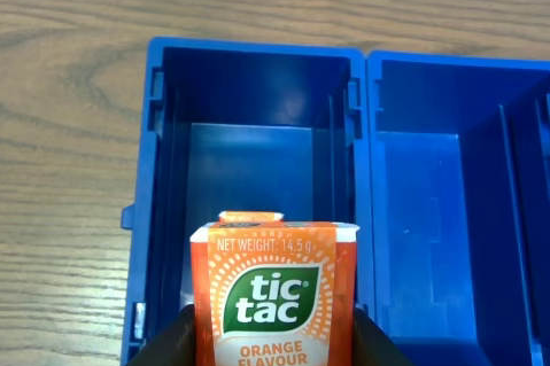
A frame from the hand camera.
- Lateral offset, tool tip to the orange mint box at (275,313)? Reply in plain English.
- Just about 0.1 inches to the right.
